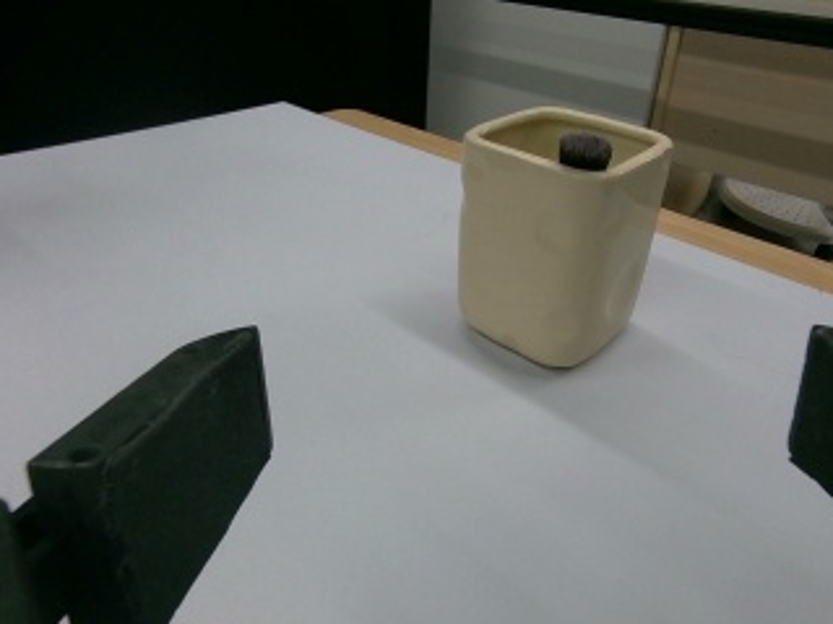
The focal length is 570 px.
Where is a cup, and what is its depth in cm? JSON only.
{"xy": [555, 219], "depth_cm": 23.6}
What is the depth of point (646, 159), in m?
0.24
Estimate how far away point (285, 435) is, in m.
0.24
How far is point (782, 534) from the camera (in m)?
0.21
